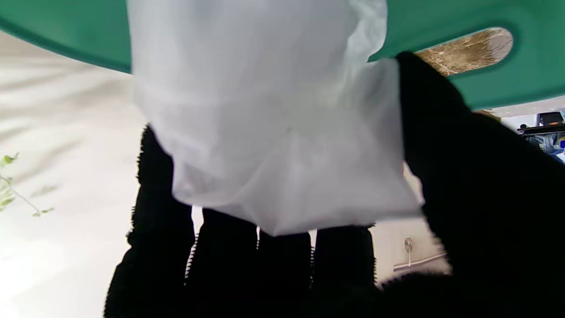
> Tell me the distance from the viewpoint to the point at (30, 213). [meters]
Around 0.246 metres.
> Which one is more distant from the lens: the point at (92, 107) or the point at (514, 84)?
I'd go with the point at (92, 107).
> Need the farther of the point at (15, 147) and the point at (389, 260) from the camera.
I'd go with the point at (389, 260).
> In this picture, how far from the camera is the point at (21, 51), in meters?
Looks like 0.242 metres.
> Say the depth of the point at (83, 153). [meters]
Estimated at 0.273 metres.
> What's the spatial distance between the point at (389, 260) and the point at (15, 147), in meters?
approx 0.629 metres
